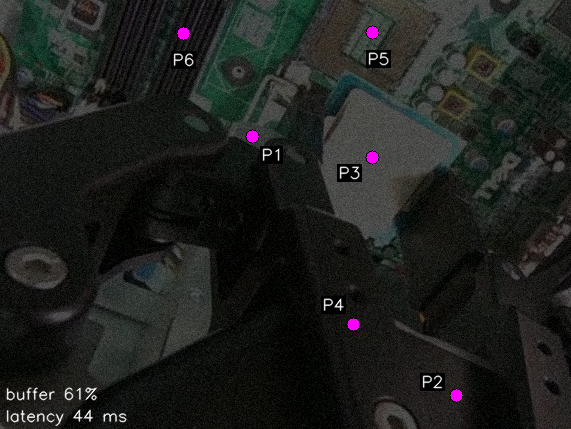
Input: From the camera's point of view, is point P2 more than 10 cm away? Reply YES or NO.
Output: NO
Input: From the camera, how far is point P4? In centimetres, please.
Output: 7.5 cm
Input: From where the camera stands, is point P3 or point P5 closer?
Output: Point P3
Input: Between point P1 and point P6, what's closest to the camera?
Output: Point P1
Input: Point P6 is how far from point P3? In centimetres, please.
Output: 10.4 cm
